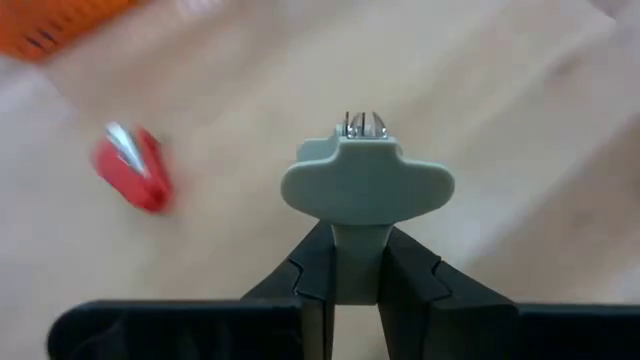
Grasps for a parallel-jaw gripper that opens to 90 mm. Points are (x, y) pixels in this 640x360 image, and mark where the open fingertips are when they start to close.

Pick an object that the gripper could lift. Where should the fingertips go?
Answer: [[92, 188], [180, 152]]

